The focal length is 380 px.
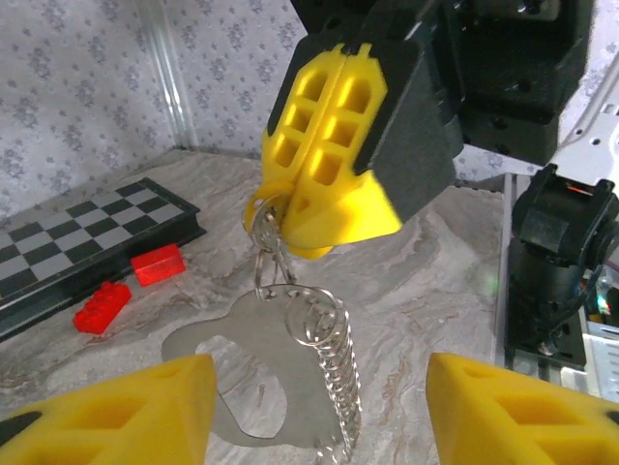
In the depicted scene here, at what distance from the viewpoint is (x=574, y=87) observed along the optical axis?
4.70 inches

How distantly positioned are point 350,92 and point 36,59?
73.3 centimetres

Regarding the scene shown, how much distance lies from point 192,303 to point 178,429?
0.410 meters

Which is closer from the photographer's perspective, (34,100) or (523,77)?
(523,77)

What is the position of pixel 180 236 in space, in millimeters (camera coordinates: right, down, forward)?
(-197, 5, 559)

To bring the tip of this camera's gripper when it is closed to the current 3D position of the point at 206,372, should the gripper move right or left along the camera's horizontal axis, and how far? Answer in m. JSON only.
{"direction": "left", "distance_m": 0.027}

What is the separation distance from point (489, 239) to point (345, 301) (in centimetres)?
23.5

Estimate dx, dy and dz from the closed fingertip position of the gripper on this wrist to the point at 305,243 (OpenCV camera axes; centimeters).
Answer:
(-0.4, -3.2, 3.6)

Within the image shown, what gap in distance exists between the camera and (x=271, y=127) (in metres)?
0.136

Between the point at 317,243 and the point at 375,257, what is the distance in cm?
39.4

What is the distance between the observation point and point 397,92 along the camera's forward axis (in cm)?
10.4

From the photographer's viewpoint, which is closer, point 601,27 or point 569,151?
point 569,151

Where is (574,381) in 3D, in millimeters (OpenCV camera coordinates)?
(242, 137, 348)

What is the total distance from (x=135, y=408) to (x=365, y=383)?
321 millimetres

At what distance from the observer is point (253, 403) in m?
0.350

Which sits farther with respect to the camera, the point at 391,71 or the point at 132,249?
the point at 132,249

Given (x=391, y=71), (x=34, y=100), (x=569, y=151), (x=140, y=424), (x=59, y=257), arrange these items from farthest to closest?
(x=34, y=100) > (x=59, y=257) > (x=569, y=151) > (x=391, y=71) > (x=140, y=424)

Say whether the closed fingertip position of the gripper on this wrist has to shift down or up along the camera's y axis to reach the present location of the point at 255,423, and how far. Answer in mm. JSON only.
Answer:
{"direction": "down", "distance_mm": 134}

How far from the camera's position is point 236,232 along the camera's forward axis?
22.91 inches

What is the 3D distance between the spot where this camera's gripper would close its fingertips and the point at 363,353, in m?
0.313

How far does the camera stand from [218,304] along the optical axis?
459mm

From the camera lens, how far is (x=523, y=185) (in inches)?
25.35

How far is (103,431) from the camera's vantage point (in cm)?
6.0

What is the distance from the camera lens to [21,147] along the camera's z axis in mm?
625

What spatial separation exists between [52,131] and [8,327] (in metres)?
0.387

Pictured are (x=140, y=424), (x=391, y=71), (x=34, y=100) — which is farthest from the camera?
(x=34, y=100)

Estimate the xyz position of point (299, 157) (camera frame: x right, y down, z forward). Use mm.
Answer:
(-5, -25, 125)
